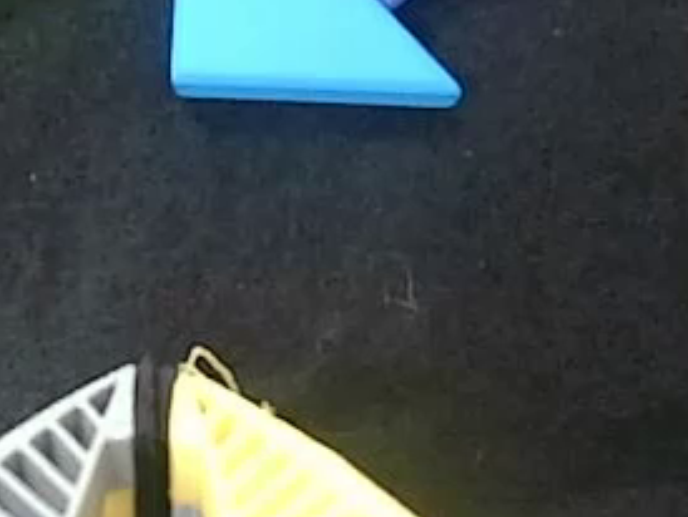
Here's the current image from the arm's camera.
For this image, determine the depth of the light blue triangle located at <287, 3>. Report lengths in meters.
0.139

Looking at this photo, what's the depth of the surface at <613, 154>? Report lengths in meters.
0.144

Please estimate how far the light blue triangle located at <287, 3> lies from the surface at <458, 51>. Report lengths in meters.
0.022

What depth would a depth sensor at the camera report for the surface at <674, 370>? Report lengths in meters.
0.143

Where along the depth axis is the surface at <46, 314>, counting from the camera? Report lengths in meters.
0.135

